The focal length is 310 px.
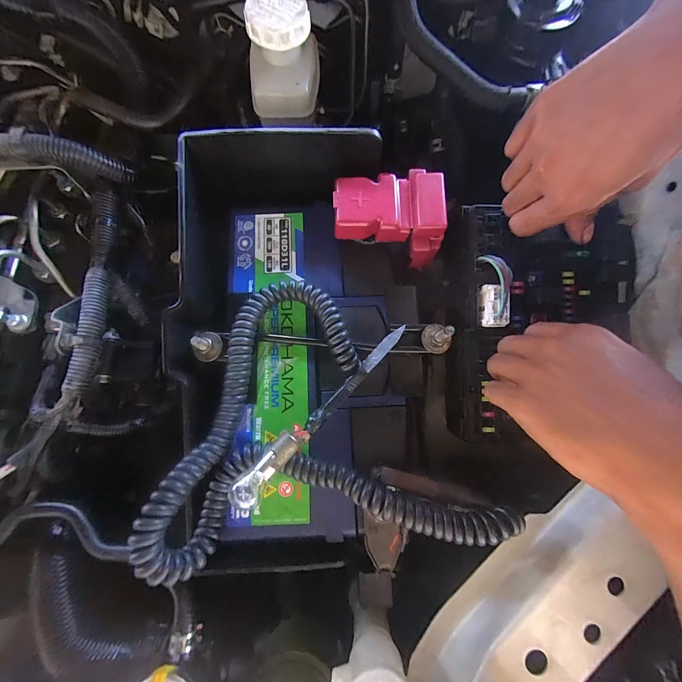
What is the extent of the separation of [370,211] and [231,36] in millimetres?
290

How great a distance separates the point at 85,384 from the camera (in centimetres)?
26.6

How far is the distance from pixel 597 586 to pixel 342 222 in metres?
0.322

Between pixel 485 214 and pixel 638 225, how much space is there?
6.24 inches

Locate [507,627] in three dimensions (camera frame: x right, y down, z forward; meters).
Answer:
(0.112, 0.194, 0.208)

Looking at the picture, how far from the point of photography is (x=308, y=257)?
297 millimetres

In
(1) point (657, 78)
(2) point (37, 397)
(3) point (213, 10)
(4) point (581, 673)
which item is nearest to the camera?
(1) point (657, 78)

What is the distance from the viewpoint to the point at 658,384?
0.513 ft

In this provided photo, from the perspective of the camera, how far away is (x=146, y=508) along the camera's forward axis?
0.647ft

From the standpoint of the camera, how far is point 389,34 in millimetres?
380

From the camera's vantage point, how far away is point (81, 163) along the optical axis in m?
0.279

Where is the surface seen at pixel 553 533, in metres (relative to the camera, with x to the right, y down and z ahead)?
(0.157, 0.142, 0.227)

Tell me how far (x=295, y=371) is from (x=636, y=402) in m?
0.221

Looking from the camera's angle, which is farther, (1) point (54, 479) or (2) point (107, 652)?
(1) point (54, 479)

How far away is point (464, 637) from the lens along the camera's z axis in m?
0.219

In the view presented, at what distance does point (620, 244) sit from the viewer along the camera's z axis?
31.3 cm

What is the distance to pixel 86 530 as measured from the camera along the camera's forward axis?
25.8 centimetres

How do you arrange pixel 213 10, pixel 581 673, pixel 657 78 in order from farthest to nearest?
pixel 213 10, pixel 581 673, pixel 657 78

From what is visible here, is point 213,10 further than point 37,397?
Yes

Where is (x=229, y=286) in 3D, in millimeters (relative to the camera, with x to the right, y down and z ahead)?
(-103, -50, 285)

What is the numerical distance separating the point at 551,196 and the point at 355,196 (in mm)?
146

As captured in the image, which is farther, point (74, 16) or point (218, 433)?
point (74, 16)

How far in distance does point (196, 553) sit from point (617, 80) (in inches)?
15.90
